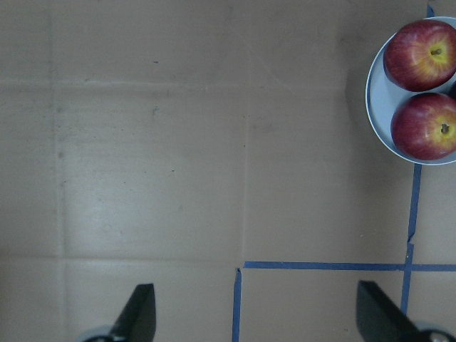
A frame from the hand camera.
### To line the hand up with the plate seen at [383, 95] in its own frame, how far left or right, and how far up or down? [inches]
7.3 inches right and 5.1 inches up.

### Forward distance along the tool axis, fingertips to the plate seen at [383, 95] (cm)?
27.6 centimetres.

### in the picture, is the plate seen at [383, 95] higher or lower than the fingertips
Higher.

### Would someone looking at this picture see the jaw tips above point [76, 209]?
No.

